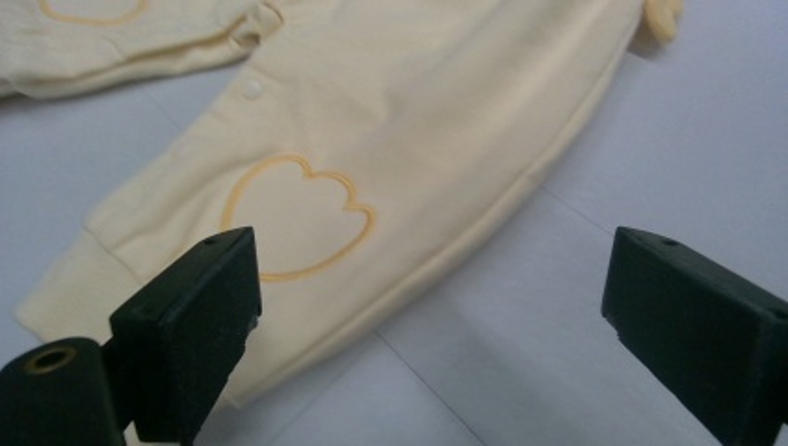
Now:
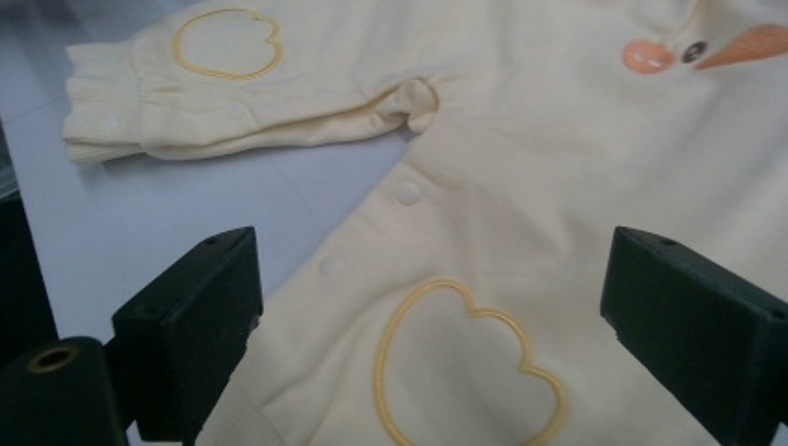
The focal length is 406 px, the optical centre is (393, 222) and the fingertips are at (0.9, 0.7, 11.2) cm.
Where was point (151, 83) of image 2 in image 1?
[13, 27]
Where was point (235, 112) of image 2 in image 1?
[101, 49]
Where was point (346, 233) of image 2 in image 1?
[198, 126]
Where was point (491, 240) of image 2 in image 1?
[323, 119]
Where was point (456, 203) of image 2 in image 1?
[293, 94]
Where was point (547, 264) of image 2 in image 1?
[370, 131]
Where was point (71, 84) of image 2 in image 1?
out of view
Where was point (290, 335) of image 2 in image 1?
[142, 197]
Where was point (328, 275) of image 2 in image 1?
[180, 157]
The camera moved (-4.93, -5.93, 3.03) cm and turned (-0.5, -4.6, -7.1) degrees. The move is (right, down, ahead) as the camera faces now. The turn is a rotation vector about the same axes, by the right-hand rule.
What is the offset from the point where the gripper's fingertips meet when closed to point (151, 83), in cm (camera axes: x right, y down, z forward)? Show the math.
Match in image 1: (13, 27)
Lens distortion: small
Corrected for the turn = (13, 27) rotated by (0.5, 4.6, 7.1) degrees = (93, -5)
Parallax in y = -5 - 83 = -88 px
Pixels from centre = -5 - 222 = -227 px
Depth = (focal length * move down - pixels from centre * move ahead) / parallax = (406 * (-5.93) - (-227) * 3.03) / (-88) = (-2407.58 - (-687.81)) / (-88) = -1719.77 / (-88) = 19.5 cm
Right of the camera = (x - centre x) * depth / focal length = (151 - 393) * 19.5 / 406 = -11.6 cm
Down from the camera = (y - centre y) * depth / focal length = (83 - 222) * 19.5 / 406 = -6.7 cm
Offset = (right, down, depth) - fingertips = (-11.6, -6.7, 19.5) - (0.9, 0.7, 11.2) = (-12.5, -7.4, 8.3) cm
Would closing now pinch that exact spot? no
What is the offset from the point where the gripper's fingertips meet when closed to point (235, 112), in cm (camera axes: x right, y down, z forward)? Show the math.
Match in image 1: (101, 49)
Lens distortion: small
Corrected for the turn = (101, 49) rotated by (0.5, 4.6, 7.1) degrees = (169, 22)
Parallax in y = 22 - 112 = -90 px
Pixels from centre = 22 - 222 = -200 px
Depth = (focal length * move down - pixels from centre * move ahead) / parallax = (406 * (-5.93) - (-200) * 3.03) / (-90) = (-2407.58 - (-606)) / (-90) = -1801.58 / (-90) = 20.0 cm
Right of the camera = (x - centre x) * depth / focal length = (235 - 393) * 20.0 / 406 = -7.8 cm
Down from the camera = (y - centre y) * depth / focal length = (112 - 222) * 20.0 / 406 = -5.4 cm
Offset = (right, down, depth) - fingertips = (-7.8, -5.4, 20.0) - (0.9, 0.7, 11.2) = (-8.7, -6.1, 8.8) cm
Would closing now pinch that exact spot? no
